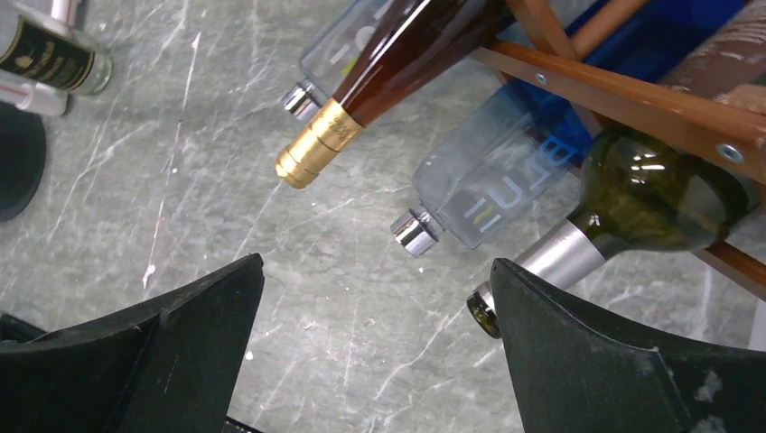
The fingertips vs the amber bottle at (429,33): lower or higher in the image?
The fingertips are lower in the image.
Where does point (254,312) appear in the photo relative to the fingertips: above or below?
In the photo, point (254,312) is below the fingertips.
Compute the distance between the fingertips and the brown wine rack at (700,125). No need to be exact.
119mm in a straight line.
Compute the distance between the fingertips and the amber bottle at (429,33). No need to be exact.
147mm in a straight line.
